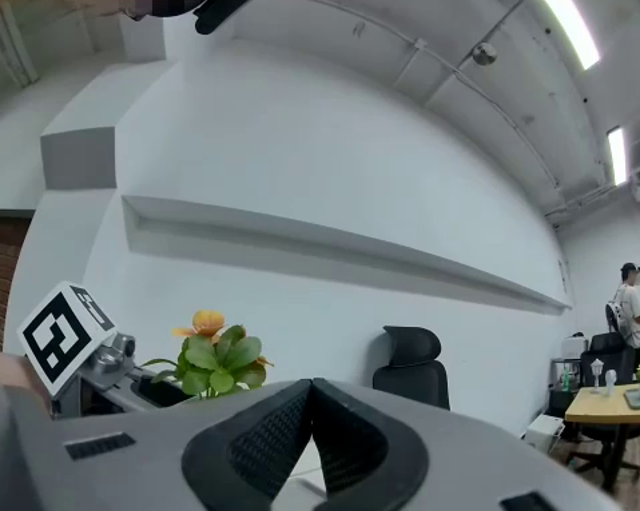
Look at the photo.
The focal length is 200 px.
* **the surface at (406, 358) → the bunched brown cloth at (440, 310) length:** No bunched brown cloth in this image.
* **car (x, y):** Not in the image.
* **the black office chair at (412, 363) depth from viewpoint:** 0.729 m.
